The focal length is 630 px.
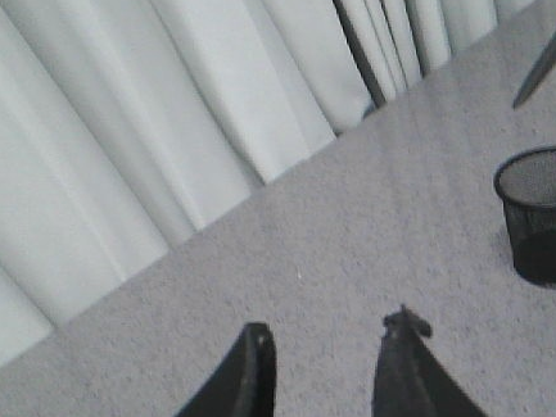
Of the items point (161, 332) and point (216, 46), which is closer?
point (161, 332)

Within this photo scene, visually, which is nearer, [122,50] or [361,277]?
[361,277]

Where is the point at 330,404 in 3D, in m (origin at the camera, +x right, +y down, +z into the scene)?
(0.045, 0.165, 0.538)

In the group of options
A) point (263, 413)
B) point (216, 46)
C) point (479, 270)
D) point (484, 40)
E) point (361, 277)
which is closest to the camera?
point (263, 413)

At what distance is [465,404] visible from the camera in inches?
3.49

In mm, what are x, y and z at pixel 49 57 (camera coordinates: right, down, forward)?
(-238, -159, 684)

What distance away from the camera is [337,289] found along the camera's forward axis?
0.65 m

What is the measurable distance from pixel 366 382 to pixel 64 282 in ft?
1.28

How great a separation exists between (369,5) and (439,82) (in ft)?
0.52

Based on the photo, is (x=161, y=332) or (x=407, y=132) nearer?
(x=161, y=332)

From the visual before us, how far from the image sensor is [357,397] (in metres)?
0.53

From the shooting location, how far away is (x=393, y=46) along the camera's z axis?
94.1cm

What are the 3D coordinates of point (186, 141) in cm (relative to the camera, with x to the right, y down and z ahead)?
(-11.0, -8.1, 77.4)

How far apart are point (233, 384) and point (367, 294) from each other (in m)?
0.54

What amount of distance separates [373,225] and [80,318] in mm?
352

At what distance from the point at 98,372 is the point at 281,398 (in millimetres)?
215

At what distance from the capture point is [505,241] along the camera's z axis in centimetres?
61.9

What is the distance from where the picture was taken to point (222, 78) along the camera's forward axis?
78.2cm

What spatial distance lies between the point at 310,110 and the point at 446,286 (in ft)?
1.18

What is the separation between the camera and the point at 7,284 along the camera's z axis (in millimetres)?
716

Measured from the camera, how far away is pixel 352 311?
24.26 inches

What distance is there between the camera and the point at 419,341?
107 millimetres

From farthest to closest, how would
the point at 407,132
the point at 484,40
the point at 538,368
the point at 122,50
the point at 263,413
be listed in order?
the point at 484,40 → the point at 407,132 → the point at 122,50 → the point at 538,368 → the point at 263,413
